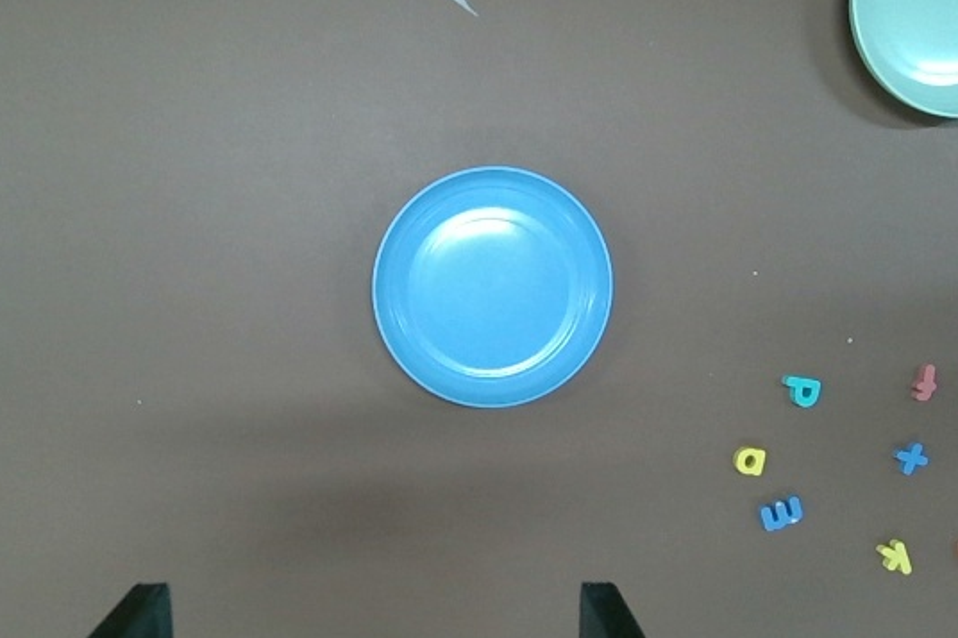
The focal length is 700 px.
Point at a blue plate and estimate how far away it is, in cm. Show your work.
Location: (494, 265)
Endpoints: (406, 372), (577, 202)
Size in pixels = √((577 − 406)² + (372 − 202)²) = 241 px
Real size ≈ 19.7 cm
Distance = focal length × real size / size in pixels = 700 × 19.7 / 241 = 57.2 cm
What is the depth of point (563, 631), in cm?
62.9
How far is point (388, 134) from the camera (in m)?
0.572
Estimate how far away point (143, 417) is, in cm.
59.0
